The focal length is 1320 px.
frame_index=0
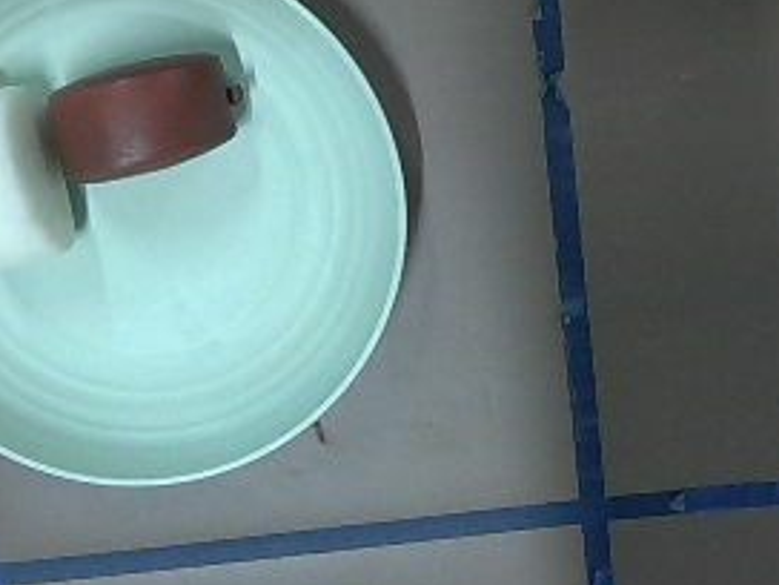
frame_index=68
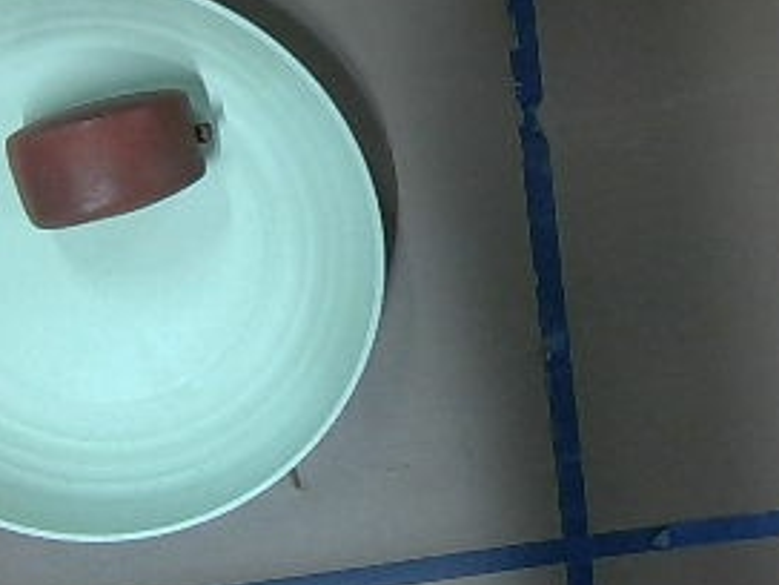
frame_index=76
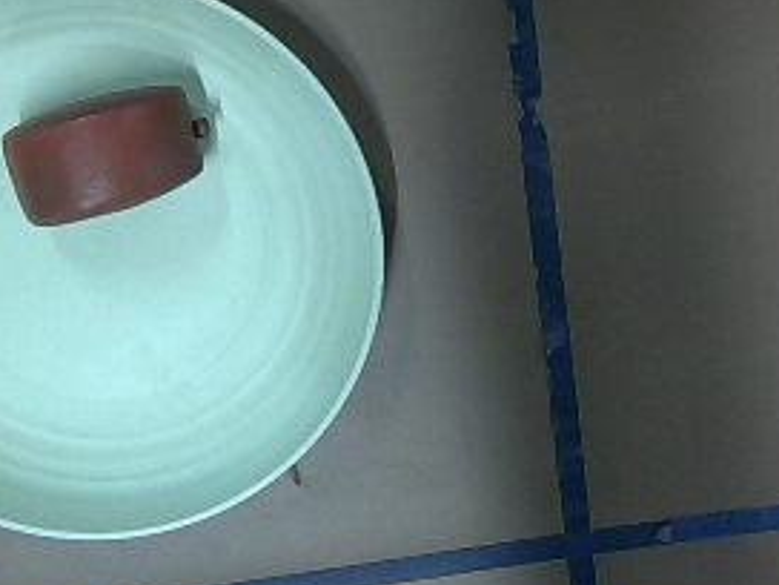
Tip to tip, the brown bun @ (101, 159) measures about 6.6cm.
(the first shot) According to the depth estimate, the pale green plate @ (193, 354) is 50.6cm from the camera.
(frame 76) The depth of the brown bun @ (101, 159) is 42.5cm.
